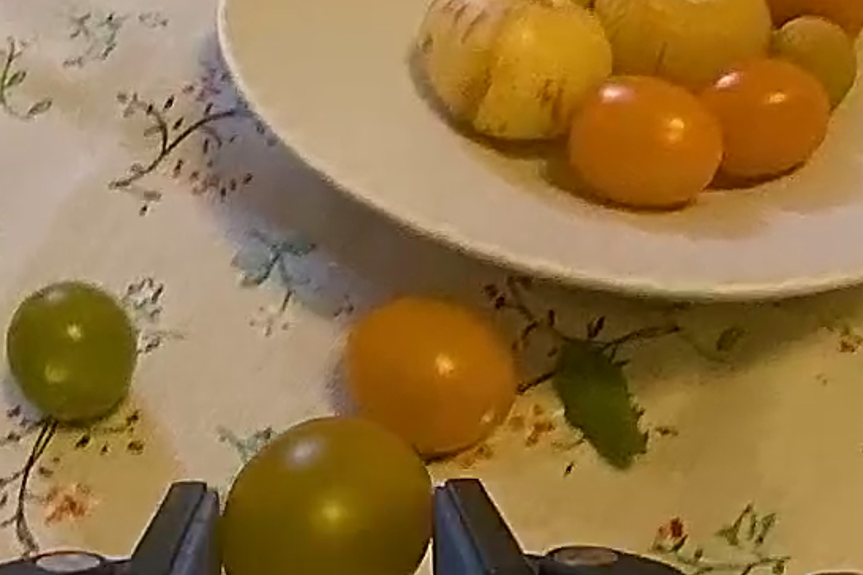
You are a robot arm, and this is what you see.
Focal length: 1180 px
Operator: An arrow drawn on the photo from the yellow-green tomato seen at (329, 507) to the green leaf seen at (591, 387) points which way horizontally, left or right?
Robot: right
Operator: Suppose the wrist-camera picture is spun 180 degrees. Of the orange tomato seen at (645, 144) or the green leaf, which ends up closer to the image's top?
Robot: the green leaf
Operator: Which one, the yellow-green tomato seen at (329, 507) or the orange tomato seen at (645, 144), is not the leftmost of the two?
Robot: the orange tomato
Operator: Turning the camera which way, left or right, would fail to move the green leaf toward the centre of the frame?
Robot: left
